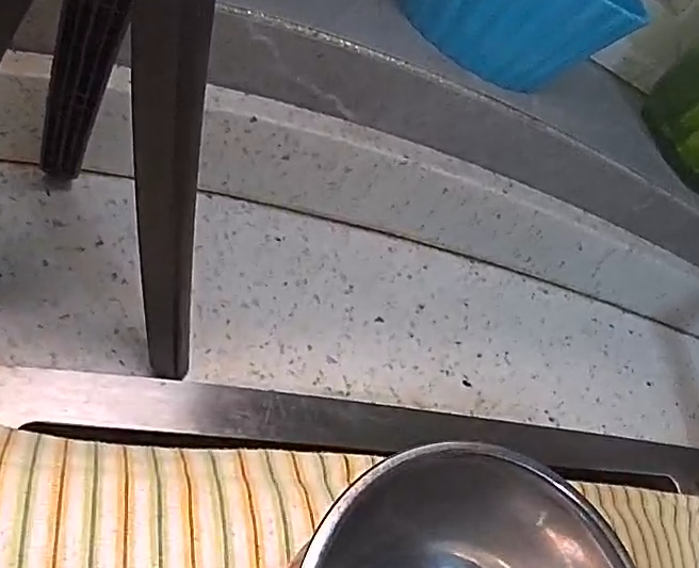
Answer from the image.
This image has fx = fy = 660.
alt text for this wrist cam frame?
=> A shiny metal bowl on a striped cloth beside a speckled countertop, with dark gripper fingers at the upper left.
Please tell me the depth of point (x=432, y=313) as seen from the camera.
=> ~30.6 cm.
how far away is point (x=80, y=346) from the camera in this shot
=> ~21.4 cm.
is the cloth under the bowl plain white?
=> No, it has colored stripes.
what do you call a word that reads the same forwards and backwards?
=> a palindrome
depth from camera for point (x=380, y=68)
=> ~25.9 cm.
Estimate how far from the lens the point at (x=96, y=72) is.
=> ~18.9 cm.
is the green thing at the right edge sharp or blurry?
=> a bit blurry
